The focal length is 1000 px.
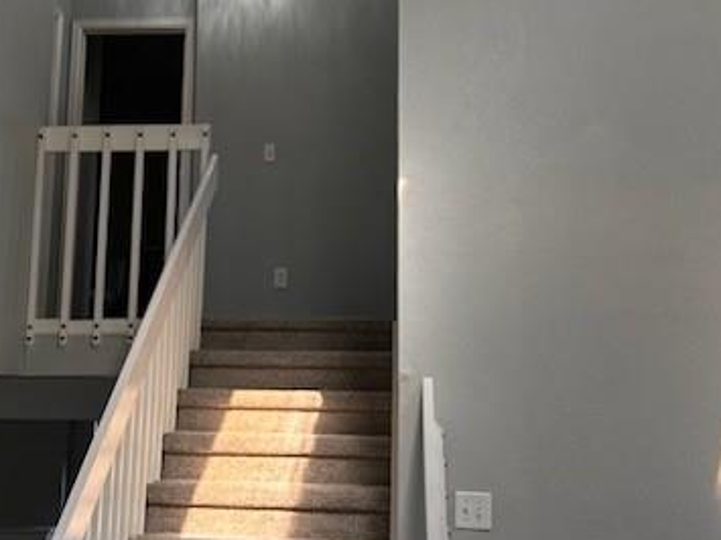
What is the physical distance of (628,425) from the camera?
125 inches

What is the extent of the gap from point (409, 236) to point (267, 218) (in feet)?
10.9

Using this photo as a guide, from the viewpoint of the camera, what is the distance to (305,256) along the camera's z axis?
6.46 m

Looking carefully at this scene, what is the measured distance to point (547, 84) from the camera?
332cm

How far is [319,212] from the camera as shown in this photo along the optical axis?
21.3 feet

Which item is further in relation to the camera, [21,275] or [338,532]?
[21,275]

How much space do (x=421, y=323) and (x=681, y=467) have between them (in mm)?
900

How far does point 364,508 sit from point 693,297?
144 centimetres

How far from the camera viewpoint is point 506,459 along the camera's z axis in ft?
10.4

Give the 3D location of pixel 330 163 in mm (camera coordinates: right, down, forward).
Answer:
(-200, -695, 6519)

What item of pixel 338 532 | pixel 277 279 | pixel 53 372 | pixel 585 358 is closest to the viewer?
pixel 585 358

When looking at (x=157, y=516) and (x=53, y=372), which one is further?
(x=53, y=372)

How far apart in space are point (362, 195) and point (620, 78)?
3283 mm

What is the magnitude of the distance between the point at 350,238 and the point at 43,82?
223 cm

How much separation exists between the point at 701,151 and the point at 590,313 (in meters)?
0.64

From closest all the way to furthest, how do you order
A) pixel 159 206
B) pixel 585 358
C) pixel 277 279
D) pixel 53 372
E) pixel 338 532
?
1. pixel 585 358
2. pixel 338 532
3. pixel 53 372
4. pixel 277 279
5. pixel 159 206

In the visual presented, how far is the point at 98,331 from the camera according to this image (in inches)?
179

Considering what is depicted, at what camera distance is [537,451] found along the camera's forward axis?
10.4 feet

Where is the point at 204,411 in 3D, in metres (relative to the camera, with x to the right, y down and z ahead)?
(-0.69, 0.62, 4.40)

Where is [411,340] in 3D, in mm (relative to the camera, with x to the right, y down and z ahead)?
(160, 222, 3219)

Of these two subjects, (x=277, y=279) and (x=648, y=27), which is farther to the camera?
(x=277, y=279)

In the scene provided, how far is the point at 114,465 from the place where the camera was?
10.8ft

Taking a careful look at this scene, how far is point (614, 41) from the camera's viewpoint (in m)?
3.33
